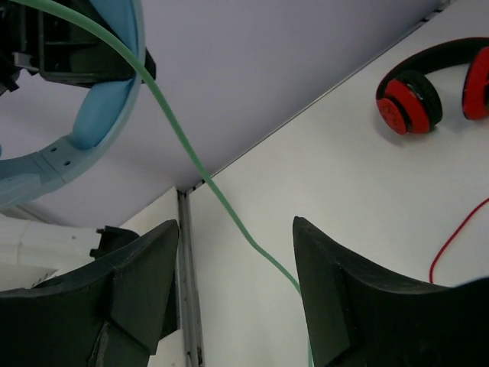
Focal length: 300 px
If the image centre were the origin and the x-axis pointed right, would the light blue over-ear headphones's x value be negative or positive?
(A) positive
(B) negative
(B)
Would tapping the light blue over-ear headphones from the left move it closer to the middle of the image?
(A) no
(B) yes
(B)
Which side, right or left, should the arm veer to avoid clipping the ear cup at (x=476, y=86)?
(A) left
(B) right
(A)
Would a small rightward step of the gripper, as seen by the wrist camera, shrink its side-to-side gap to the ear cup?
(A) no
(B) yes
(B)
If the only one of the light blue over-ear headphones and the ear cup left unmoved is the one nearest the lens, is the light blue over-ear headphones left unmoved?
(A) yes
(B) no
(A)
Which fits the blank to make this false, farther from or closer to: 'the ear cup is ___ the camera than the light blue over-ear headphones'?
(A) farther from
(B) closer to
(B)
